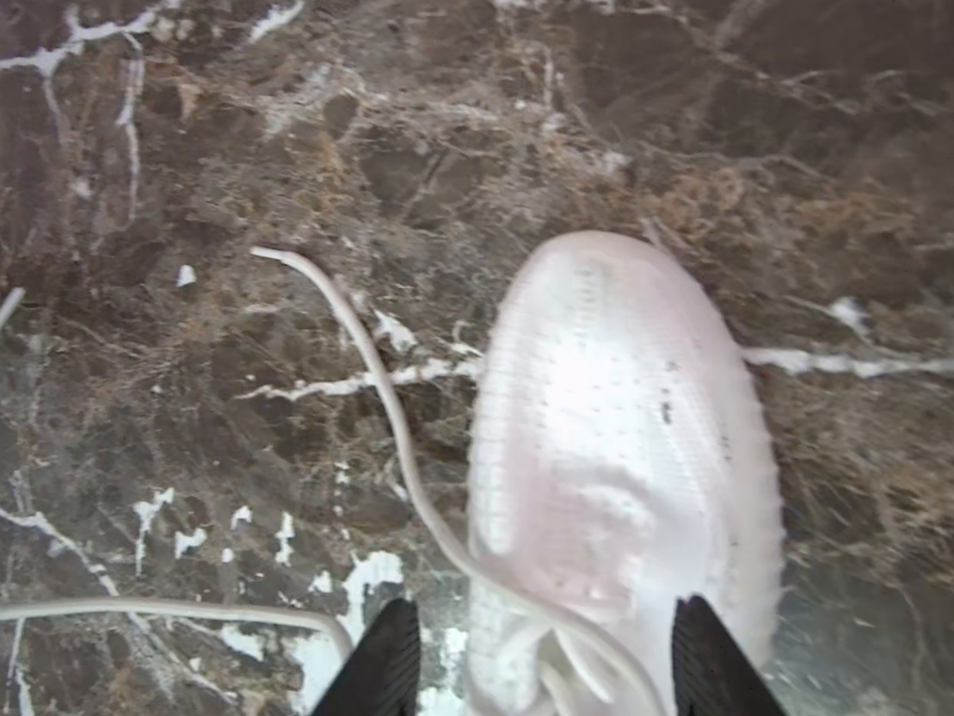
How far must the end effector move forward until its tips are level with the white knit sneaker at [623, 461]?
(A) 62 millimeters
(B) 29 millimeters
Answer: A
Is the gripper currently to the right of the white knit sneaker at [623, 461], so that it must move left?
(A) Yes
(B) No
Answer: B
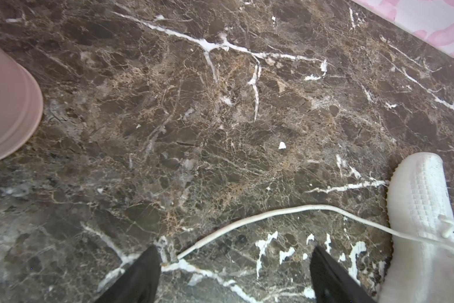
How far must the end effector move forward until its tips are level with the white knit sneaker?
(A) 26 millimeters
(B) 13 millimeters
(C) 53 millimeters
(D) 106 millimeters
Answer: C
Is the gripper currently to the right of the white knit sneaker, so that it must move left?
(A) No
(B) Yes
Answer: A
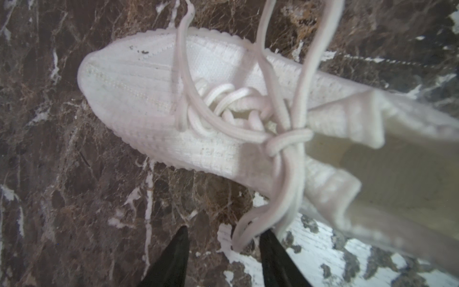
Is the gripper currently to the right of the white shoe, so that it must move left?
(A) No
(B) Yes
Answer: A
